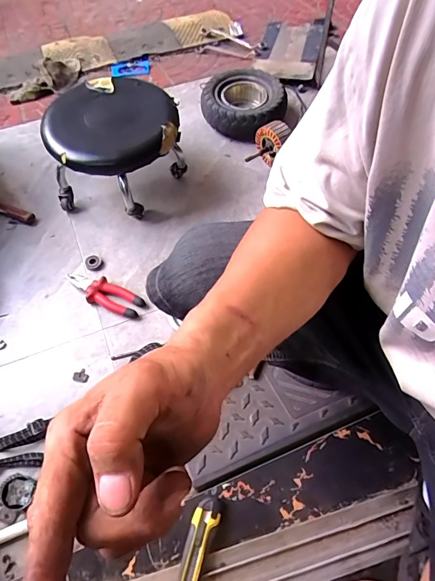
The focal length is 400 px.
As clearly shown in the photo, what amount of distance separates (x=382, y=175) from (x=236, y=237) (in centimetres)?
20.0

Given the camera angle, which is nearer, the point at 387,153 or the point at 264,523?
the point at 387,153

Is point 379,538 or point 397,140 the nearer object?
point 397,140

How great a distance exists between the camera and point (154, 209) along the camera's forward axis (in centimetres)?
104.7

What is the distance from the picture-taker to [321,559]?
0.58 m

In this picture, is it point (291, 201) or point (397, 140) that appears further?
point (291, 201)

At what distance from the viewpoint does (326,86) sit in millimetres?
363

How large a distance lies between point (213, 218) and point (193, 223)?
5.7 cm

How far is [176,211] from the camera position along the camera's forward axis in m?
1.04

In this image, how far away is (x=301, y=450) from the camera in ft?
2.18

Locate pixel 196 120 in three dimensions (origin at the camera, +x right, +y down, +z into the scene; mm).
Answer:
(-65, -523, 1219)

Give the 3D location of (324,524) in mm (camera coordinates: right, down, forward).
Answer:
(163, 357, 603)

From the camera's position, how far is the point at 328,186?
0.33 m

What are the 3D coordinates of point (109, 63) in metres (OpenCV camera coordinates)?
(-0.401, -0.840, 1.464)

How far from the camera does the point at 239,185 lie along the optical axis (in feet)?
3.57

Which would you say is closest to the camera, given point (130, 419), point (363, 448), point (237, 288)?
point (130, 419)

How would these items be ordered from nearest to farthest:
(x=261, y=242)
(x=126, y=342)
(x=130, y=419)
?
(x=130, y=419)
(x=261, y=242)
(x=126, y=342)

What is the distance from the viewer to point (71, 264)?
3.168 ft

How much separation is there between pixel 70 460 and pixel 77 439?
0.036ft

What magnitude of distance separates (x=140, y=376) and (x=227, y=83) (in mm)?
1214

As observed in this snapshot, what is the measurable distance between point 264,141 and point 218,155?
13.7 cm

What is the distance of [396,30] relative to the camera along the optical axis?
23.1 centimetres

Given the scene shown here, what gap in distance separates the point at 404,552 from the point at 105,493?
1.948ft
